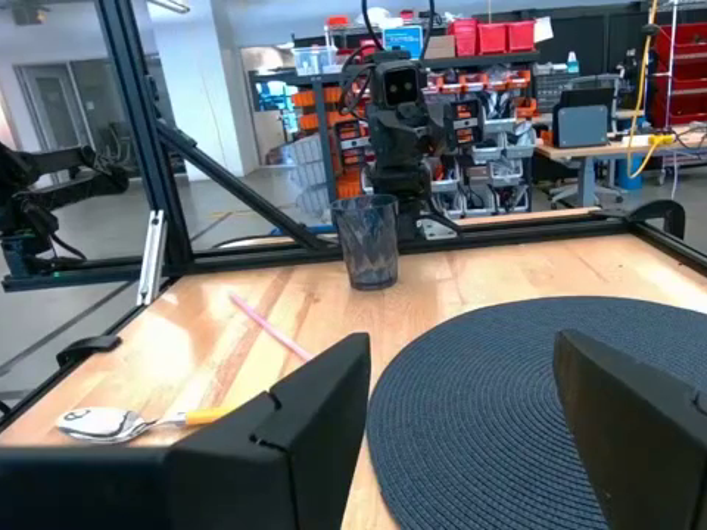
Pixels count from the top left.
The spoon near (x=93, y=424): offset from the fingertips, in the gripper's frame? 26.3 centimetres left; 19.0 centimetres down; 20.6 centimetres forward
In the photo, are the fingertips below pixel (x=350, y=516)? No
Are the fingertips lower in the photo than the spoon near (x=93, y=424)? No
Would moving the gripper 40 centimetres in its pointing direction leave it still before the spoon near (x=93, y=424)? No
